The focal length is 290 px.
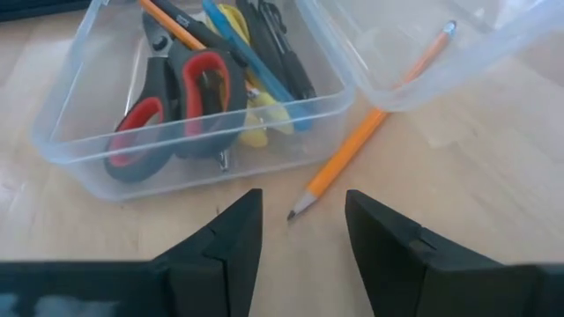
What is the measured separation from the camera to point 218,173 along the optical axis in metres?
0.135

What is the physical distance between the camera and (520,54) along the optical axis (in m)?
0.185

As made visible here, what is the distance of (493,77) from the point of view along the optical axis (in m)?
0.172

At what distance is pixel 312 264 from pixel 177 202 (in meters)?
0.065

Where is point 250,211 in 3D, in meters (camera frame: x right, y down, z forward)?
(-0.009, 0.016, 0.083)

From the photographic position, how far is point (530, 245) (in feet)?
0.357

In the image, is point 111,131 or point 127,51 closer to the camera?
point 111,131

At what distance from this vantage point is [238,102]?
13.3 centimetres

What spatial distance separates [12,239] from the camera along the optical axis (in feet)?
0.398

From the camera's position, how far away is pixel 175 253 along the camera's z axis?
0.061 metres

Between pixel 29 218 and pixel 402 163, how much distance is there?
0.172 m

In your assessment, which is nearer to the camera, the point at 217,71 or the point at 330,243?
the point at 330,243

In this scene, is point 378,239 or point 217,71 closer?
point 378,239

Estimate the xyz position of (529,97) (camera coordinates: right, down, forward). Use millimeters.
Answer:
(139, -34, 160)

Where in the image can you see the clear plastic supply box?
(189, 157)

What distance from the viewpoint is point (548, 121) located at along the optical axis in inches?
5.81

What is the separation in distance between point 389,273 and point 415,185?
6.3 centimetres
